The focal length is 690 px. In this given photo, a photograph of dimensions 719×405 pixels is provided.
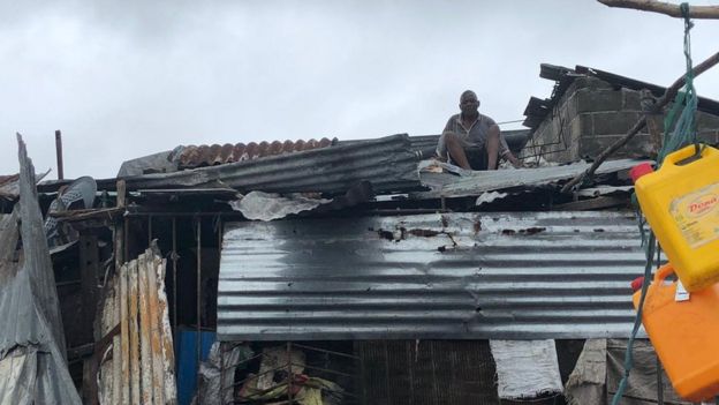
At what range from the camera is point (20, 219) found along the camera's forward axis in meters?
6.14

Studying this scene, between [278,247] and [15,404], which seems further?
[278,247]

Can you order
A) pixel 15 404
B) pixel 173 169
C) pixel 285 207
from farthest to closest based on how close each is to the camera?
pixel 173 169 > pixel 285 207 > pixel 15 404

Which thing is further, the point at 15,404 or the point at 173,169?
the point at 173,169

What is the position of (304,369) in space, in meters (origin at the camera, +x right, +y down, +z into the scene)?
(-0.46, 1.41, 5.79)

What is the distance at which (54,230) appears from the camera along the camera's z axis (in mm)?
6797

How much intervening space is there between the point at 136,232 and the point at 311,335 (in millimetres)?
1962

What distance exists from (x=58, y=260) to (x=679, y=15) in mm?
5830

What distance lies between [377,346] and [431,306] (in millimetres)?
566

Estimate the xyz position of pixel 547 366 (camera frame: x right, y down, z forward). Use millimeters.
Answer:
(1521, 1321, 5535)

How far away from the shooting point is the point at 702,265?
74.0 inches

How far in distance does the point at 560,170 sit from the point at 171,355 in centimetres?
401

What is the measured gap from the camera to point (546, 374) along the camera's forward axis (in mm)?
5504

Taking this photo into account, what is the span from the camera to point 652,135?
13.1 feet

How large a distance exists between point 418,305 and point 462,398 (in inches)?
32.6

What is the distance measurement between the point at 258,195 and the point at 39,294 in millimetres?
1932

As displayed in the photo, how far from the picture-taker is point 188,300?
652 cm

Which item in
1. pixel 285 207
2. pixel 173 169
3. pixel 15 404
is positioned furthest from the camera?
pixel 173 169

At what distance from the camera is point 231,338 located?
5.73m

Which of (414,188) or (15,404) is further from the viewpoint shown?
(414,188)

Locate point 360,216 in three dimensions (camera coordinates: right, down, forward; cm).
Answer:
(1, 12, 609)

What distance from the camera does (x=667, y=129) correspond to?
228 centimetres

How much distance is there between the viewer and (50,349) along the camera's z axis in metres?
5.27
